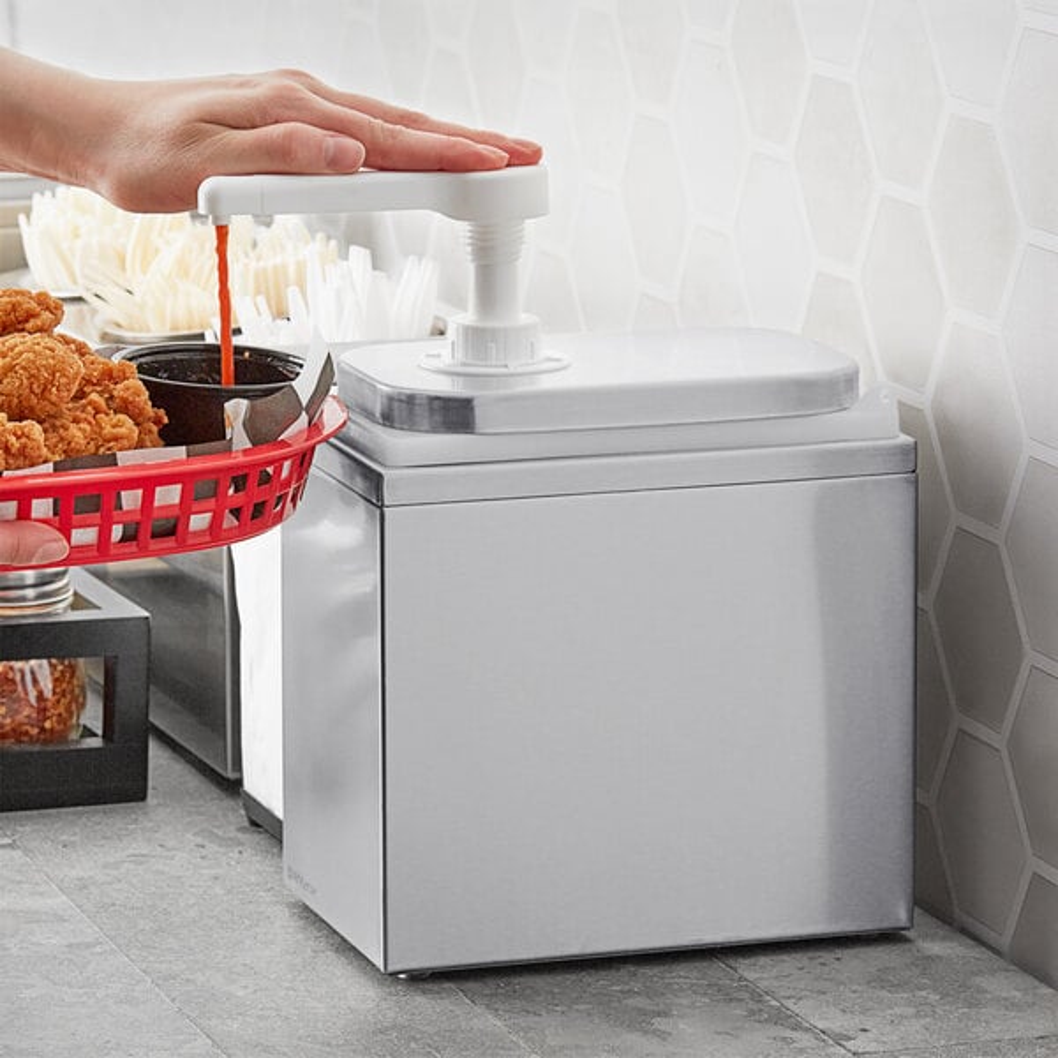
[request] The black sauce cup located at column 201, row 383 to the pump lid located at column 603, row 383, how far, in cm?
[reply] 14.2 centimetres
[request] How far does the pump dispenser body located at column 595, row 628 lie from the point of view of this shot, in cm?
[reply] 131.9 centimetres
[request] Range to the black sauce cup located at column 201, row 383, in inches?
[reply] 50.1 inches
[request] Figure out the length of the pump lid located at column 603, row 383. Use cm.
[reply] 18.2 centimetres
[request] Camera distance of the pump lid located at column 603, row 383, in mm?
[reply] 1310 millimetres
